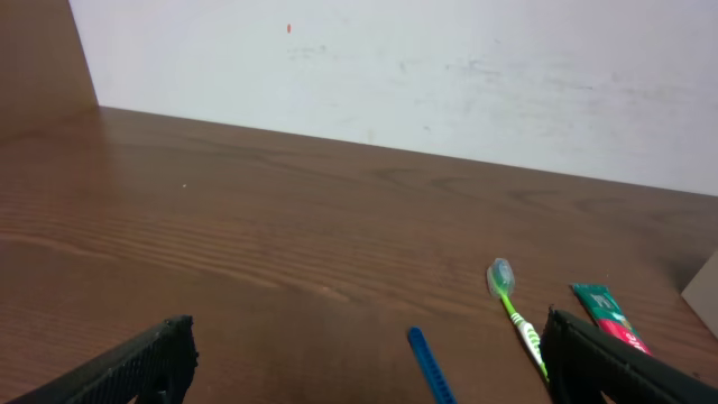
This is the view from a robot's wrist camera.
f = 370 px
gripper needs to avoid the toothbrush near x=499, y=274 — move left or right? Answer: left
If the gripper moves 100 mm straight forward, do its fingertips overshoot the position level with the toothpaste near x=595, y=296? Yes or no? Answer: no
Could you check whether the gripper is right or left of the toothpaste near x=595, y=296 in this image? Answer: left
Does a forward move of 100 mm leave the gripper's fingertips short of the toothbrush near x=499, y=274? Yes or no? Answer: yes
